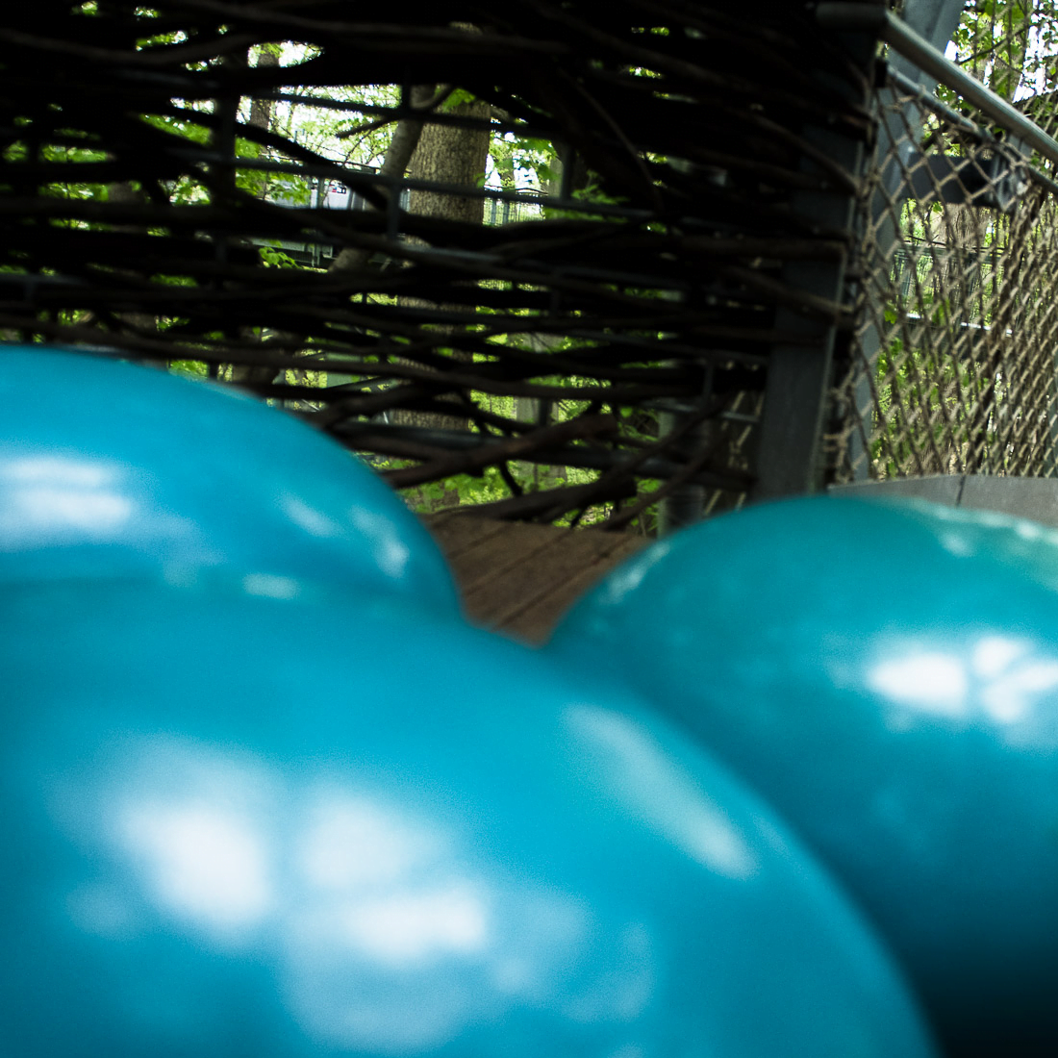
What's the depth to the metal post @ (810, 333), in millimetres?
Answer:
Somewhere near 3581 millimetres.
